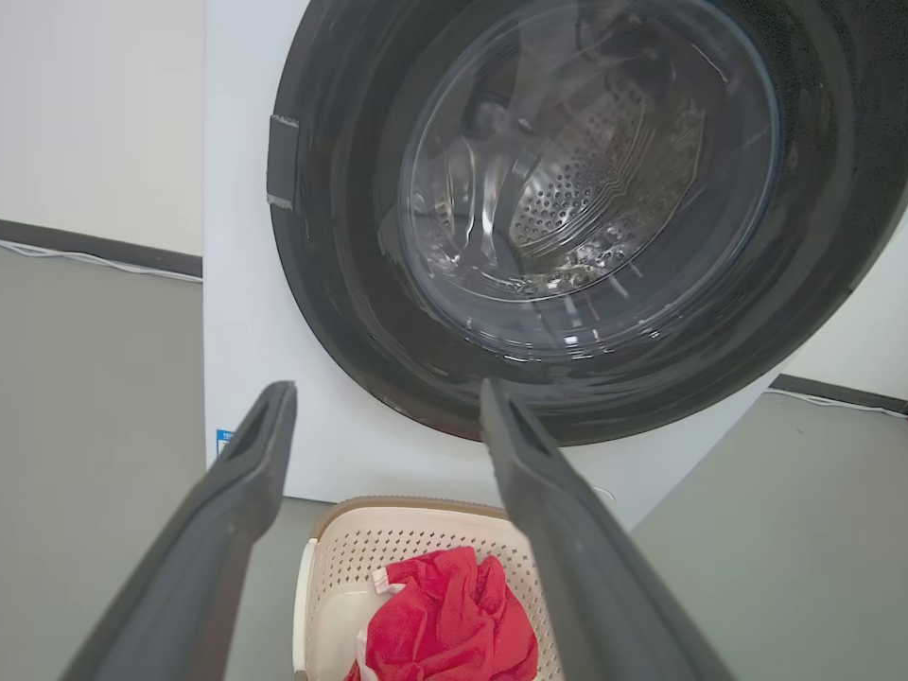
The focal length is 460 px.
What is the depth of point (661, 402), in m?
0.45
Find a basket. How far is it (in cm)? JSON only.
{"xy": [378, 531], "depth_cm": 51.4}
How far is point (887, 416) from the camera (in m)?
1.15
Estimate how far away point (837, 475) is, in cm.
90.7
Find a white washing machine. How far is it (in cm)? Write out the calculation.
Pixel: (554, 195)
Endpoints: (204, 263), (870, 263)
Span in the image = 870 - 204 = 666 px
True span: about 55.8 cm
Distance from the camera = focal length * true span / span in the image = 460 * 55.8 / 666 = 38.5 cm
